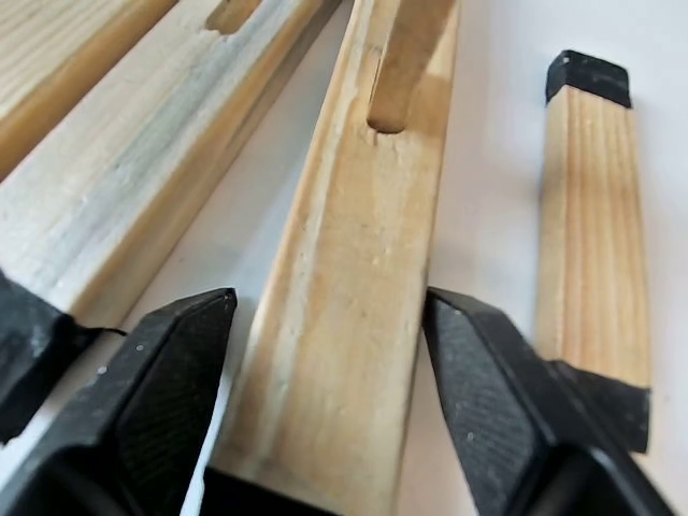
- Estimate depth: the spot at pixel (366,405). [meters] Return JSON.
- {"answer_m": 0.075}
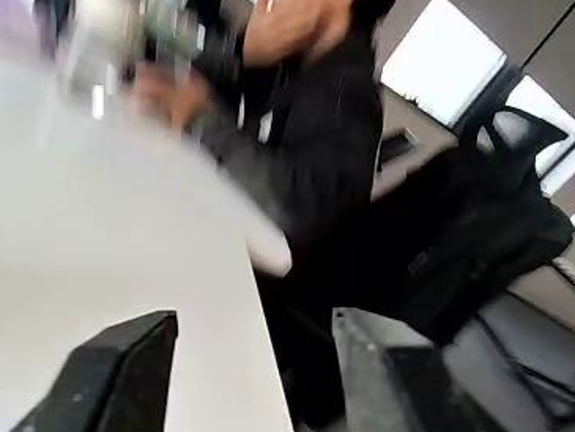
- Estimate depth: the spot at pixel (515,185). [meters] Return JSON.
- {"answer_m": 0.859}
